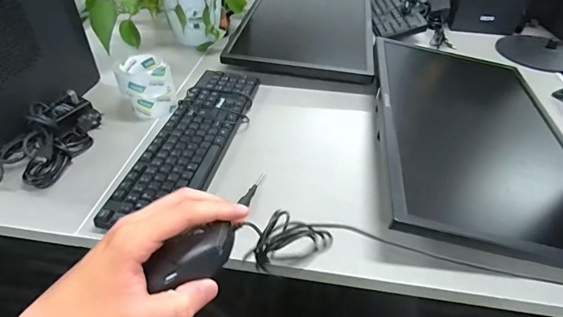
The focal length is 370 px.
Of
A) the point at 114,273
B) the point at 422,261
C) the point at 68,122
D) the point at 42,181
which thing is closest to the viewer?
the point at 114,273

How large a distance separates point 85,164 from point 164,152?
0.473 ft

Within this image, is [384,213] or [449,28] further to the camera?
[449,28]

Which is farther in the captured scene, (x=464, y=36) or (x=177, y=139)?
(x=464, y=36)

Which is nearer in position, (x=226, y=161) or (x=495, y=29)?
(x=226, y=161)

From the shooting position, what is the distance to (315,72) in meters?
0.88

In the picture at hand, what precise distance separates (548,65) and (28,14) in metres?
1.13

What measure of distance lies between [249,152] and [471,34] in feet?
2.65

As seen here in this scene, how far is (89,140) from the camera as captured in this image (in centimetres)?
66.5

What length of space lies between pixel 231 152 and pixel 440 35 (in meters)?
0.70

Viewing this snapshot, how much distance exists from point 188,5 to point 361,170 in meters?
0.60

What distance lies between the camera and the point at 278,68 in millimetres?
855

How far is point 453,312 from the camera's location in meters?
1.19

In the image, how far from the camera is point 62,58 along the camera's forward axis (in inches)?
27.69

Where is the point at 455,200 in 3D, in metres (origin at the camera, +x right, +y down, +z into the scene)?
(0.497, 0.120, 1.053)

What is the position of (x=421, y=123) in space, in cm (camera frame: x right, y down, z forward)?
(43.3, -10.7, 113.9)

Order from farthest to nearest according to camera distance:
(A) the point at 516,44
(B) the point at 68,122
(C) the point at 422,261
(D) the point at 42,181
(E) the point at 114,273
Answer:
1. (A) the point at 516,44
2. (B) the point at 68,122
3. (D) the point at 42,181
4. (C) the point at 422,261
5. (E) the point at 114,273

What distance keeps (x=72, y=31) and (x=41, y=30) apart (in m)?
0.09

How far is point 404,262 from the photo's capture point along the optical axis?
1.583 ft

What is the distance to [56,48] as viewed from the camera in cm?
68.0

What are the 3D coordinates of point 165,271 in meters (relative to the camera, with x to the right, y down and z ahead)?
(-0.085, 0.083, 0.270)

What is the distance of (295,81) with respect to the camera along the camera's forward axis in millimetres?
882

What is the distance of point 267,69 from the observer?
85.0 centimetres
